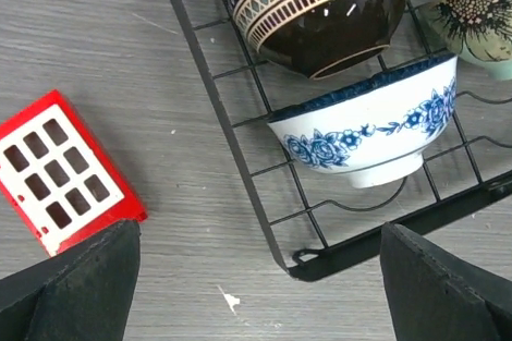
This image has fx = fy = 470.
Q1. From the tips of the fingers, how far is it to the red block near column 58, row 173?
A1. 0.193 m

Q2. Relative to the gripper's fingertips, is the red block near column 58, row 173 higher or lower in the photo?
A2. higher

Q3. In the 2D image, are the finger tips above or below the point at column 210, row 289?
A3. above

